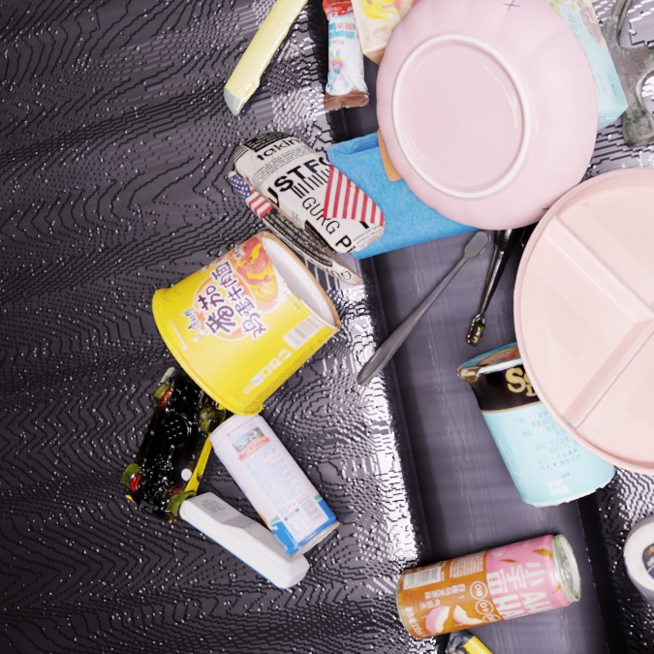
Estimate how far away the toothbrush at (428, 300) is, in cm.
78.1
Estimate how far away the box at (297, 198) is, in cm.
77.8
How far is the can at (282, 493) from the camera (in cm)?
80.5
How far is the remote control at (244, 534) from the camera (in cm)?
81.7
